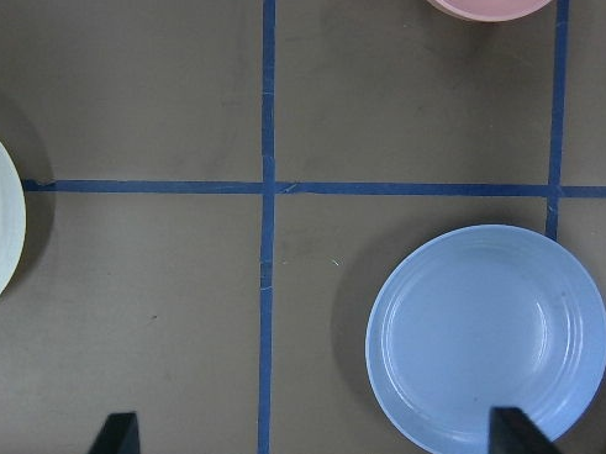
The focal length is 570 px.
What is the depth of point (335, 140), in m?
0.472
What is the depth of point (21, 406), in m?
0.487
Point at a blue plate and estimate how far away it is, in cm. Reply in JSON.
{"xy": [488, 343], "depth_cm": 48.7}
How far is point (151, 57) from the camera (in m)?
0.463
